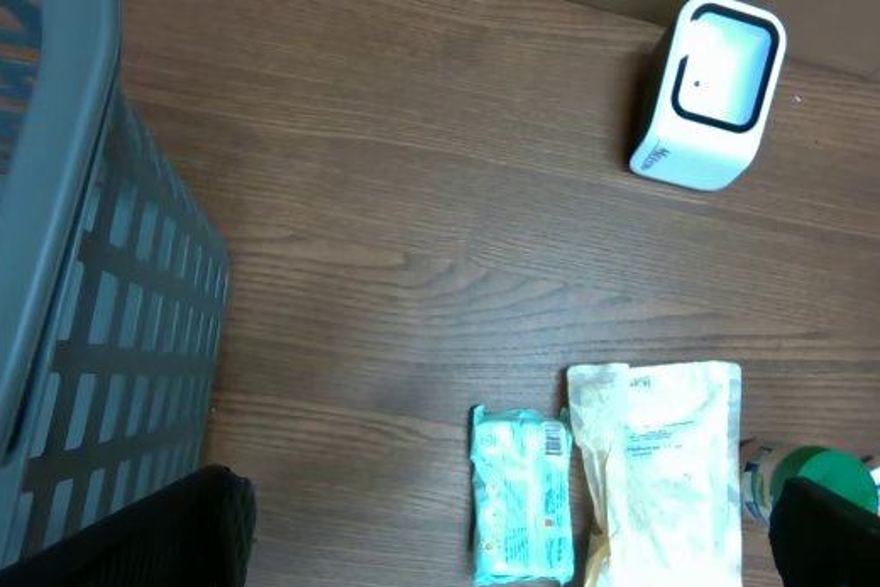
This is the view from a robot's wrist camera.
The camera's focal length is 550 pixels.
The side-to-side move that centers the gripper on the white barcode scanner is 15.9 centimeters to the right.
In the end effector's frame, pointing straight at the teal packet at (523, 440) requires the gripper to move down.
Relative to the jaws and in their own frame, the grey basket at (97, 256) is 13.8 centimeters to the left, 0.7 centimeters up and 10.1 centimeters forward.
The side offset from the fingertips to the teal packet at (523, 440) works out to 1.1 centimeters to the right.
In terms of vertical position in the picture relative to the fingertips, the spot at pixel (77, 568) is further down.
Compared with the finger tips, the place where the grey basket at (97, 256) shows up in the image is higher.
